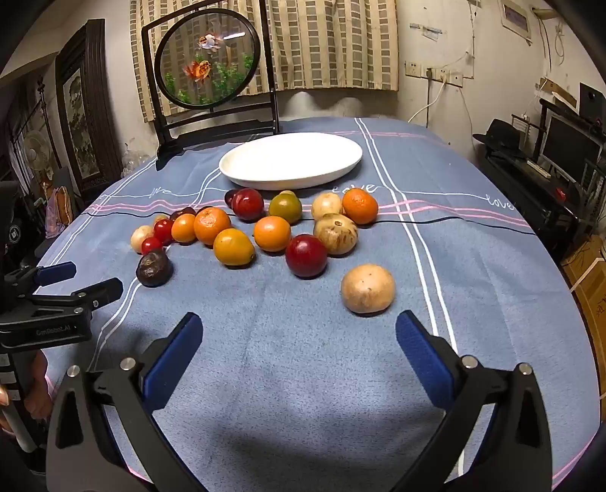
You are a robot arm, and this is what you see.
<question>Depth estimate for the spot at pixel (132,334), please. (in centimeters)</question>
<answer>Looks like 17.1 cm.</answer>
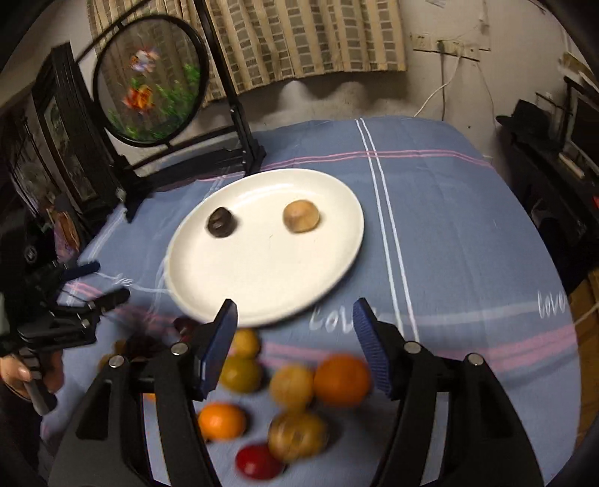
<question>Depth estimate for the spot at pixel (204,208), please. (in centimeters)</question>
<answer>Looks like 34.2 cm.</answer>
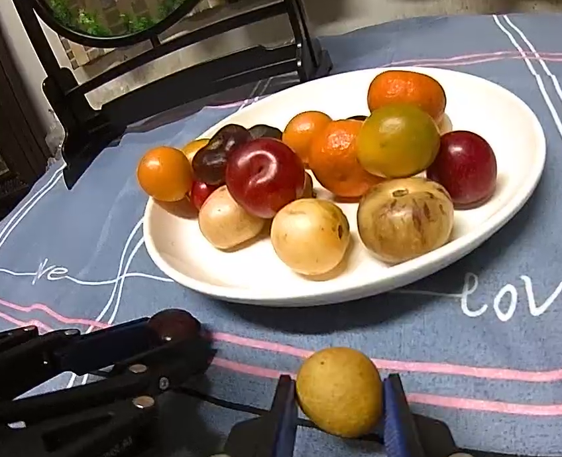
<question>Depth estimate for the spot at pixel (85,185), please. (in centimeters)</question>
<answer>Looks like 45.8 cm.</answer>
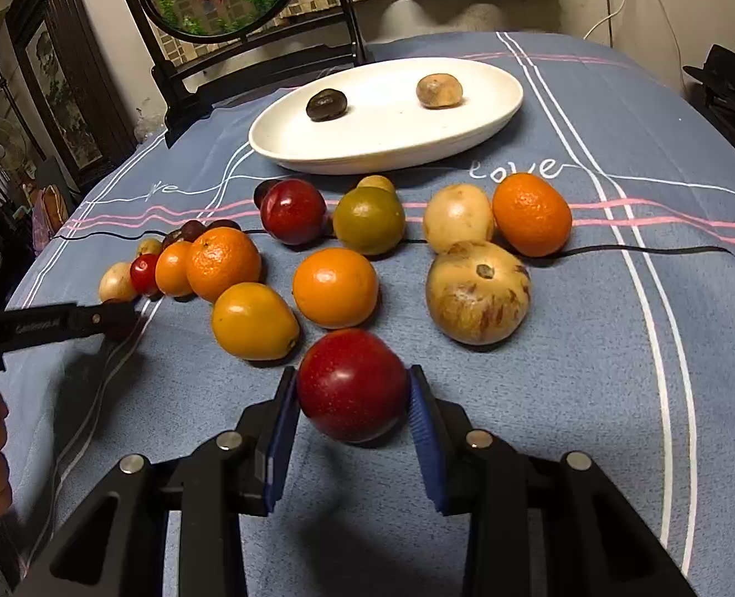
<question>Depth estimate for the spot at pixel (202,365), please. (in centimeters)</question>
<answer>Looks like 17.0 cm.</answer>
